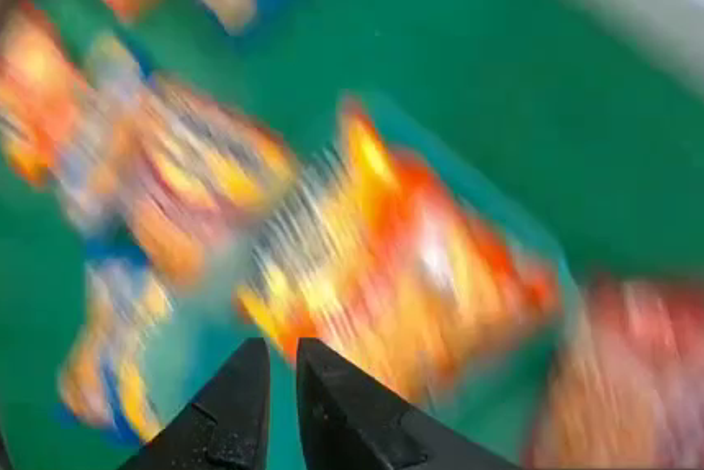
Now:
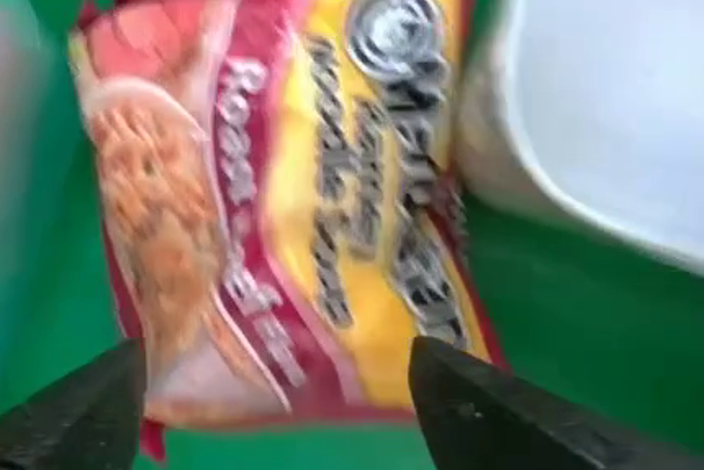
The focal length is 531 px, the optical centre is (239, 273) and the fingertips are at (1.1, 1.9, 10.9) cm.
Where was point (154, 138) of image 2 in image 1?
[623, 418]
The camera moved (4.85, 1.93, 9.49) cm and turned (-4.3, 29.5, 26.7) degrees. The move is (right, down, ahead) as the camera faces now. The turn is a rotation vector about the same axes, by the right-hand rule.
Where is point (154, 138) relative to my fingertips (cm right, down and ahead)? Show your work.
In image 1: (623, 418)
Lens distortion: small
Corrected for the turn = (623, 418) rotated by (4.3, -29.5, -26.7) degrees = (314, 259)
Disparity in x = 314 − 154 = 160 px
Pixels from centre = 314 − 239 = 75 px
Depth = (focal length × move right − pixels from centre × move ahead) / disparity = (531 × 4.85 − 75 × 9.49) / 160 = (2575.35 − 711.75) / 160 = 1863.6 / 160 = 11.6 cm
Right of the camera = (x − centre x) × depth / focal length = (154 − 239) × 11.6 / 531 = -1.9 cm
Down from the camera = (y − centre y) × depth / focal length = (138 − 273) × 11.6 / 531 = -2.9 cm
Offset = (right, down, depth) − fingertips = (-1.9, -2.9, 11.6) − (1.1, 1.9, 10.9) = (-3.0, -4.8, 0.7) cm
Between the fingers? no
